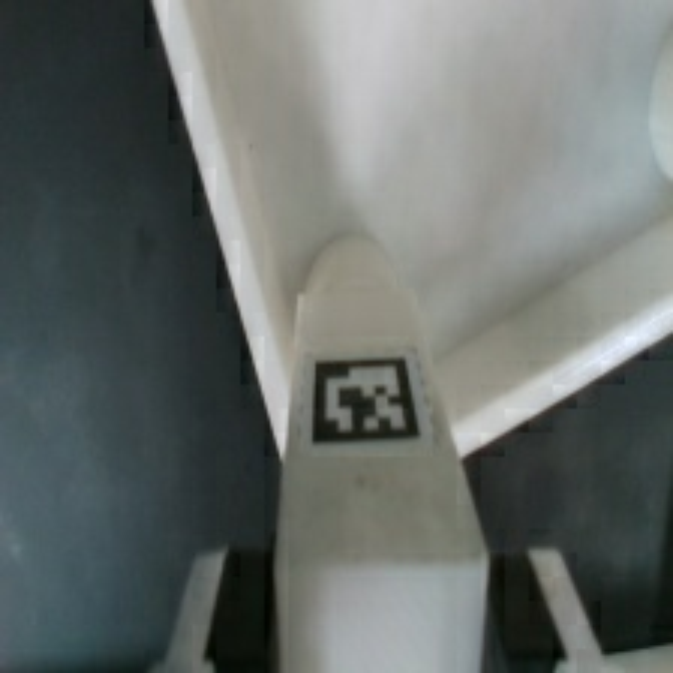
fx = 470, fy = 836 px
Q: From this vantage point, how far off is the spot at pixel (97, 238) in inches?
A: 5.9
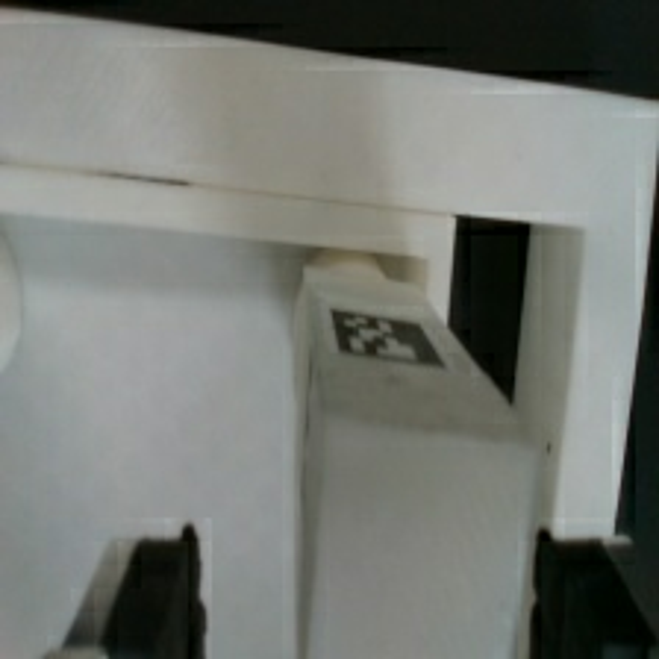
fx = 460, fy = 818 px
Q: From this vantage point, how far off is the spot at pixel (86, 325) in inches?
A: 5.7
